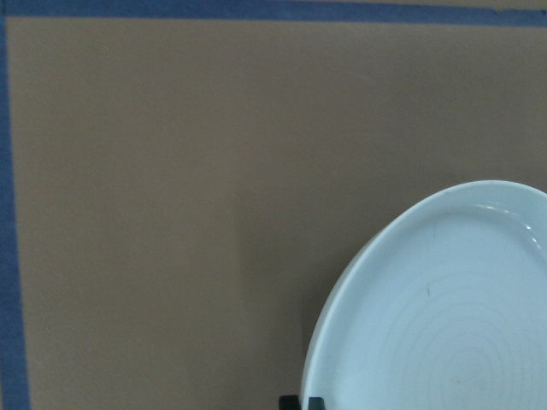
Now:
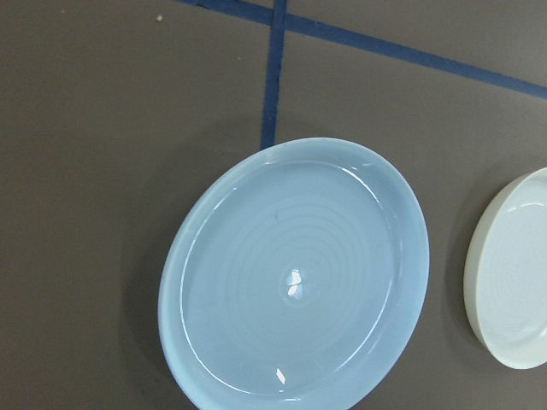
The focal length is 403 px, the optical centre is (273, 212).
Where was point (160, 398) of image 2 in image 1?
out of view
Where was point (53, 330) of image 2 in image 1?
out of view
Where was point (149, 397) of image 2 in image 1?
out of view
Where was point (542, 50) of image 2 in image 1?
out of view
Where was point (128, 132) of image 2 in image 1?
out of view
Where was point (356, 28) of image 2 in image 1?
out of view
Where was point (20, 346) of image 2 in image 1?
out of view
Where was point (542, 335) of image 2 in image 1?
out of view
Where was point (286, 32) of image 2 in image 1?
out of view
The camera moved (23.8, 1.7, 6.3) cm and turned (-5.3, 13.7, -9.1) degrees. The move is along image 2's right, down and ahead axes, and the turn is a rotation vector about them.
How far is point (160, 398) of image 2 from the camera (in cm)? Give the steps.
Same point in image 1: out of view, so can't triangulate
Depth ≈ 23.3 cm
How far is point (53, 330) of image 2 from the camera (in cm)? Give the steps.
Same point in image 1: out of view, so can't triangulate
Depth ≈ 20.5 cm
